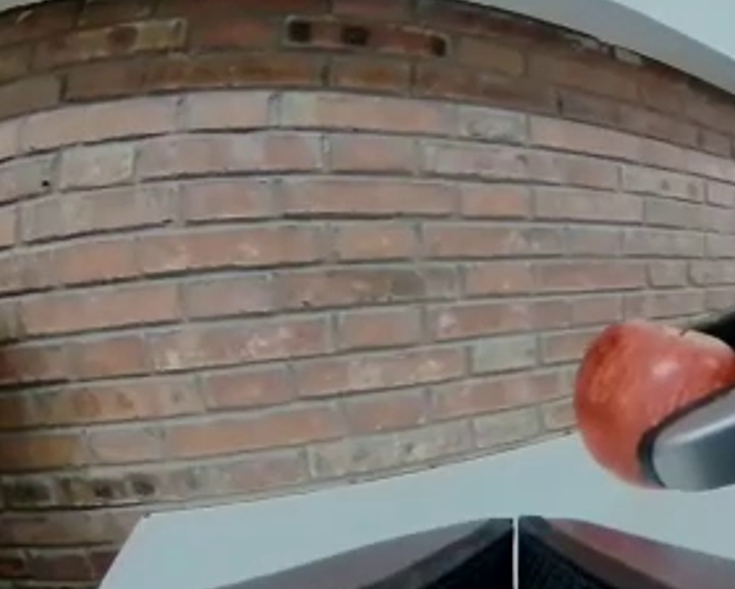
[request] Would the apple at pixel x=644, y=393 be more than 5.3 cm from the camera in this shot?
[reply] Yes
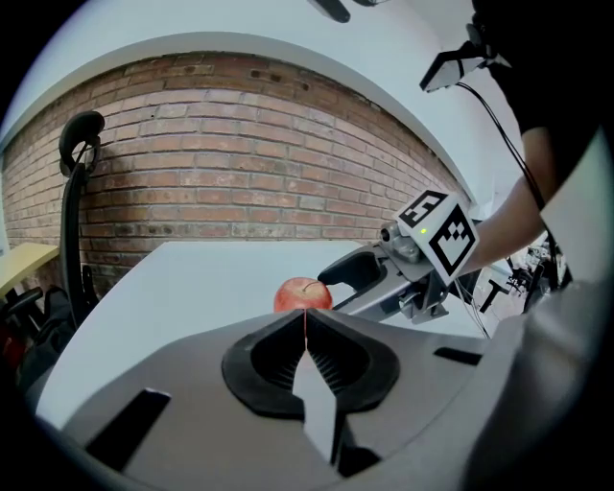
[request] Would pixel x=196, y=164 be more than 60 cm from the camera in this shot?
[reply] No
